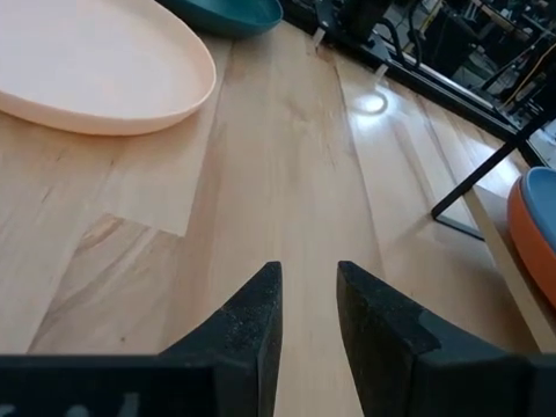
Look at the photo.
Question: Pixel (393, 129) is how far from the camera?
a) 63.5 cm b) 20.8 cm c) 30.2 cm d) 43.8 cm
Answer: d) 43.8 cm

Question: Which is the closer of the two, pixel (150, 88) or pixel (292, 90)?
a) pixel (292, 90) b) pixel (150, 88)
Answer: b) pixel (150, 88)

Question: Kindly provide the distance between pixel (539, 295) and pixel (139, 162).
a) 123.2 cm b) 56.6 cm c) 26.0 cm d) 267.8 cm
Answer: c) 26.0 cm

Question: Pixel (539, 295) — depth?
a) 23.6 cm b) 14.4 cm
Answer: a) 23.6 cm

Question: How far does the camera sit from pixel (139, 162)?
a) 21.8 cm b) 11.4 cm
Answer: a) 21.8 cm

